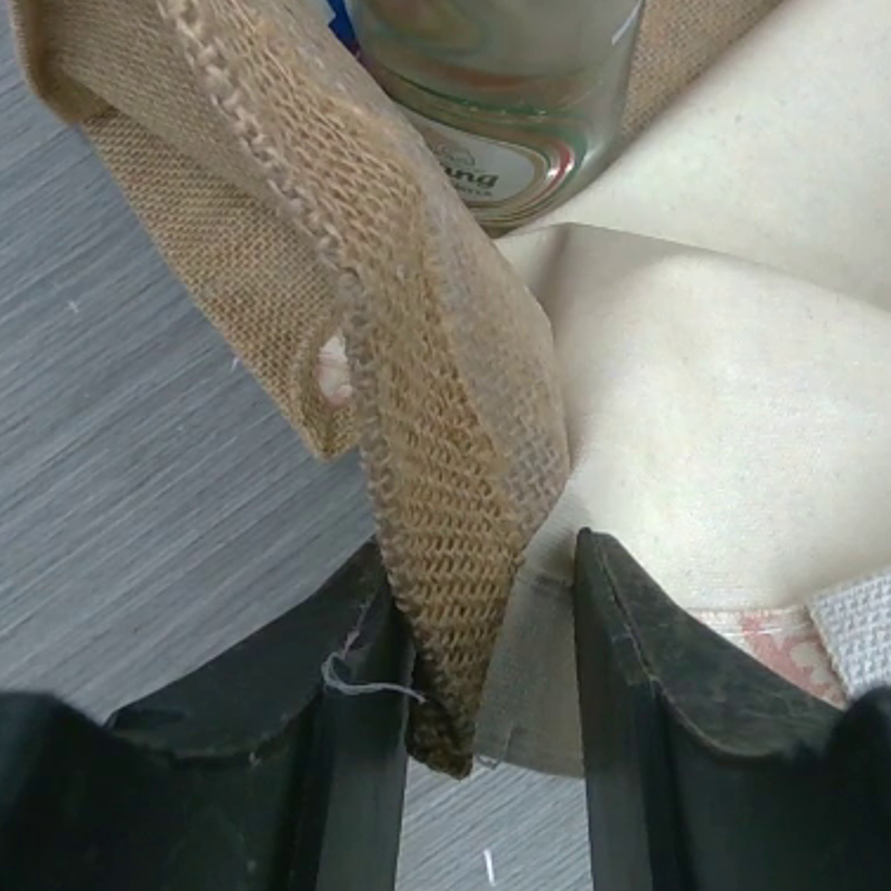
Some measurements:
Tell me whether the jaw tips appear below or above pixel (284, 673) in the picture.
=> above
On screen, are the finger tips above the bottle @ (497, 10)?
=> no
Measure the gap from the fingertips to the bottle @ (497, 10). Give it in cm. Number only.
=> 9.3
